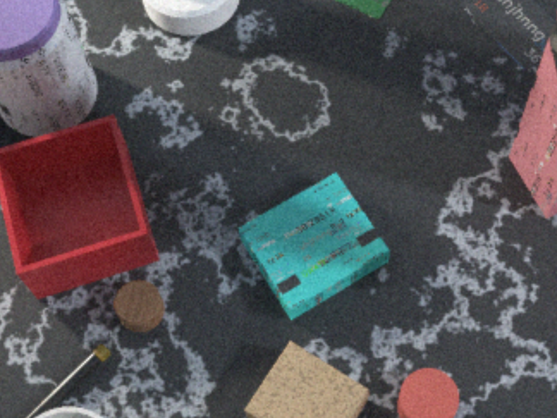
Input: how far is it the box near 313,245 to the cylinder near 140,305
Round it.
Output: 13 centimetres
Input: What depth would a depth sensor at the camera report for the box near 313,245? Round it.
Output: 78 centimetres
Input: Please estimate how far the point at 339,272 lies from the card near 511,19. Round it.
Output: 28 centimetres
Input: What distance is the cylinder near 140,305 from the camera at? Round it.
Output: 78 centimetres
